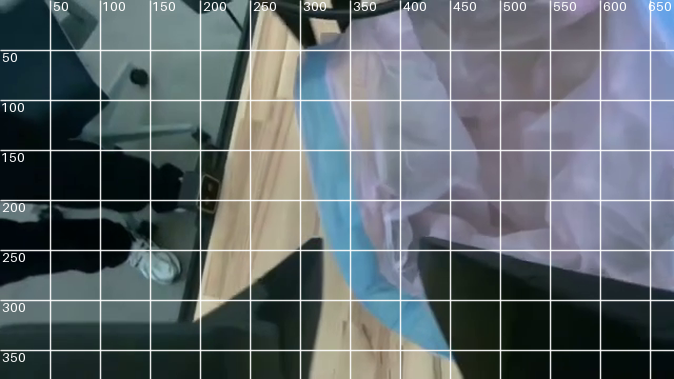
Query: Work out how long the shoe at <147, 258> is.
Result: 6.9 inches
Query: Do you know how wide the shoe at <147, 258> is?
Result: 4.3 inches
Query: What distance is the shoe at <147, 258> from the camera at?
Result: 44.5 inches
